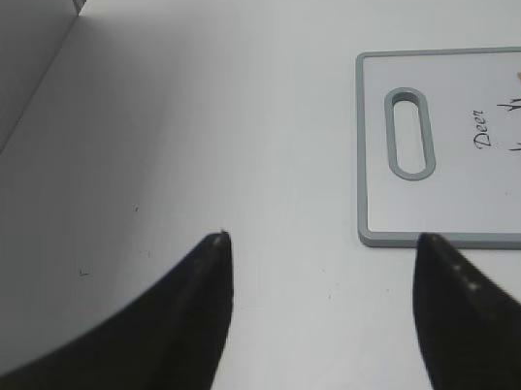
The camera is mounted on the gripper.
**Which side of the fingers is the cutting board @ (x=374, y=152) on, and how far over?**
That's 5 cm right.

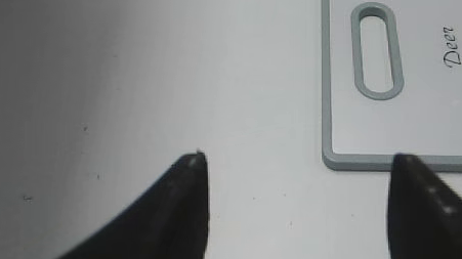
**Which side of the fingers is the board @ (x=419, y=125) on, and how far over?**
That's 10 cm right.

